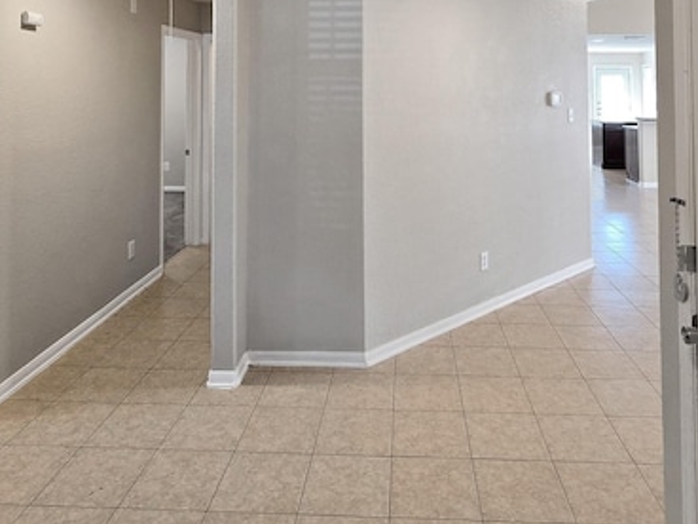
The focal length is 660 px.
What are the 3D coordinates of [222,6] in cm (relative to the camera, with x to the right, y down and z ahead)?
(-64, -131, 336)

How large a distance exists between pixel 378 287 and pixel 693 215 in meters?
2.41

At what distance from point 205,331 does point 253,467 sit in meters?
1.98

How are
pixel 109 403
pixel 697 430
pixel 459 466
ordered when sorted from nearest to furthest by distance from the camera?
pixel 697 430
pixel 459 466
pixel 109 403

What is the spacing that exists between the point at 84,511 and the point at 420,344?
7.39ft

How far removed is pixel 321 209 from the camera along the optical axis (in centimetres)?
372

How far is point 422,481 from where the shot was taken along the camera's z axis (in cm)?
254

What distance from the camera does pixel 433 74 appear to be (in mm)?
4036

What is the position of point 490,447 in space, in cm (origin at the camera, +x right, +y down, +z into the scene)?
(61, 79, 281)

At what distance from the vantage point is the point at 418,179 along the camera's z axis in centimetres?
402

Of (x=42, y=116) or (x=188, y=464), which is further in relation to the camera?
(x=42, y=116)

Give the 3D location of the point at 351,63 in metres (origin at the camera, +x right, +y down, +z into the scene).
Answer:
(0.02, -1.09, 3.60)

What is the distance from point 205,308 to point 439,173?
82.5 inches

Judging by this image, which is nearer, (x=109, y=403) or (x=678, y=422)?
(x=678, y=422)

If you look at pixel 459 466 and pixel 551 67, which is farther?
pixel 551 67

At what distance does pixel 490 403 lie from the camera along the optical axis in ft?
10.7

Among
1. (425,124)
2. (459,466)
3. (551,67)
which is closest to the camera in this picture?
(459,466)

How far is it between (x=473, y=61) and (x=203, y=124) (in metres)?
3.42

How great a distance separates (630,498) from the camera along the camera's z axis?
237 cm

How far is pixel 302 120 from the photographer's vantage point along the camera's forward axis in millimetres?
3661

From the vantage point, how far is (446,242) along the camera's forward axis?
4285 mm

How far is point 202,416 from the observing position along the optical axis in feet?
10.5

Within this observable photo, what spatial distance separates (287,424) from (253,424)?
0.52ft
